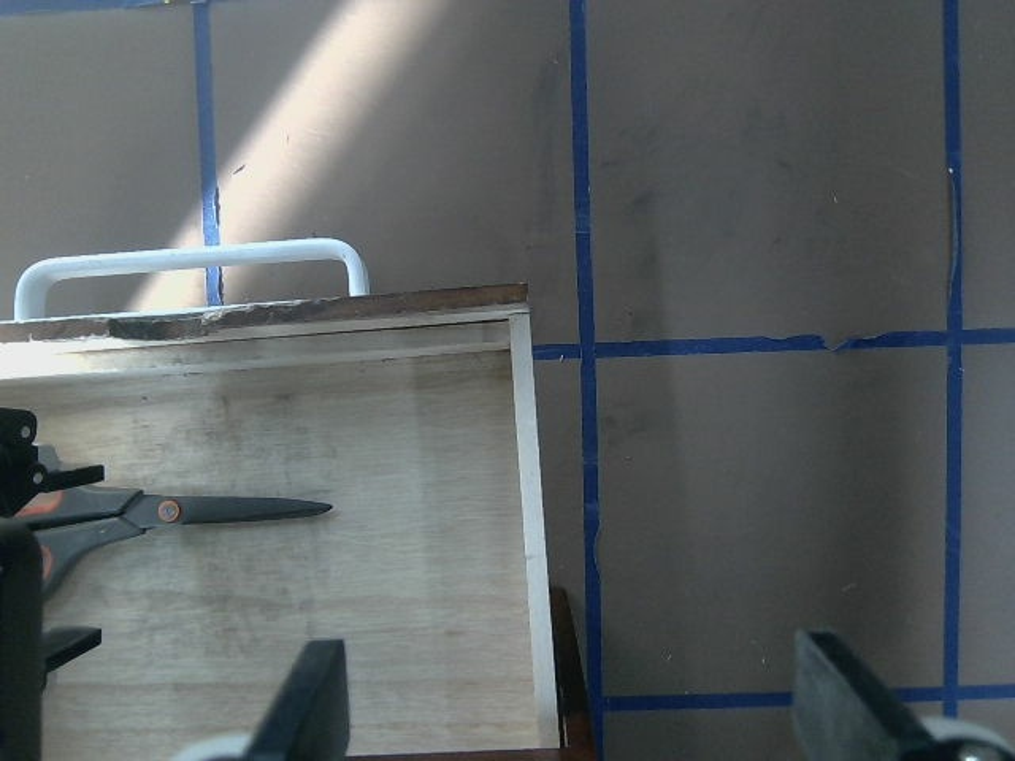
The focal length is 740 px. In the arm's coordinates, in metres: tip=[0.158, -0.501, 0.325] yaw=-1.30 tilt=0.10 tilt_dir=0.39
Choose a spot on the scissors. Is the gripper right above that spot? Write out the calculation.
Scissors: pixel (75, 522)
Where the gripper would land: (546, 511)
Offset right in the image ≈ -0.232 m
Offset up in the image ≈ -0.004 m
Image right, in the arm's axes = (cos(yaw), sin(yaw)) = (cos(-1.30), sin(-1.30)) = (0.267, -0.964)
Image up, in the arm's axes = (-sin(yaw), cos(yaw)) = (0.964, 0.267)
Move = offset right × image right + offset up × image up = -0.232 × (0.267, -0.964) + (-0.004) × (0.964, 0.267) = (-0.066, 0.223) m
Target = tip + move = (0.158, -0.501) + (-0.066, 0.223) = (0.092, -0.278) m
Distance to move = √((-0.066)² + 0.223²) = 0.233 m
Lined up (within 0.02 m)? 0.233 ≥ 0.02, so no
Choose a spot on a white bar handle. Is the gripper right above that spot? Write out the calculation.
White bar handle: pixel (43, 273)
Where the gripper would land: (546, 511)
Offset right in the image ≈ -0.231 m
Offset up in the image ≈ 0.115 m
Image right, in the arm's axes = (cos(yaw), sin(yaw)) = (cos(-1.30), sin(-1.30)) = (0.267, -0.964)
Image up, in the arm's axes = (-sin(yaw), cos(yaw)) = (0.964, 0.267)
Move = offset right × image right + offset up × image up = -0.231 × (0.267, -0.964) + 0.115 × (0.964, 0.267) = (0.049, 0.253) m
Target = tip + move = (0.158, -0.501) + (0.049, 0.253) = (0.207, -0.248) m
Distance to move = √(0.049² + 0.253²) = 0.258 m
Lined up (within 0.02 m)? 0.258 ≥ 0.02, so no
